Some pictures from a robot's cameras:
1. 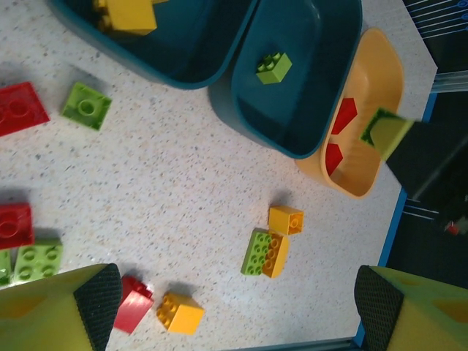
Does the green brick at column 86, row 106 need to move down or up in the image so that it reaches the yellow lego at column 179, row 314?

down

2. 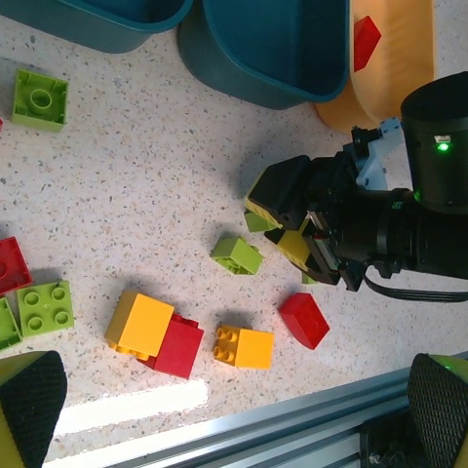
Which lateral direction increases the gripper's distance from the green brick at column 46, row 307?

right

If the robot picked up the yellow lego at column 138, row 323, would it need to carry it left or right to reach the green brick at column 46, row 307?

left

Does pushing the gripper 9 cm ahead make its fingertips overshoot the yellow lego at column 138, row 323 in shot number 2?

no

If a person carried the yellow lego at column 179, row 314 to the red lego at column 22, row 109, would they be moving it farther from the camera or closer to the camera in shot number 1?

closer

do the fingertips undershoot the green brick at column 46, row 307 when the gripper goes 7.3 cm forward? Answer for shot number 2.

yes

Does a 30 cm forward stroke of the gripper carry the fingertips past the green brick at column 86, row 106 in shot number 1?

yes

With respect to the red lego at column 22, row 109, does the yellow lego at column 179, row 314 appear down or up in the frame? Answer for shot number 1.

down

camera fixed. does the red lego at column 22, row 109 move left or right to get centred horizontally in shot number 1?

right

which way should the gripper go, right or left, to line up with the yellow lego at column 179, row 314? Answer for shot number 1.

left

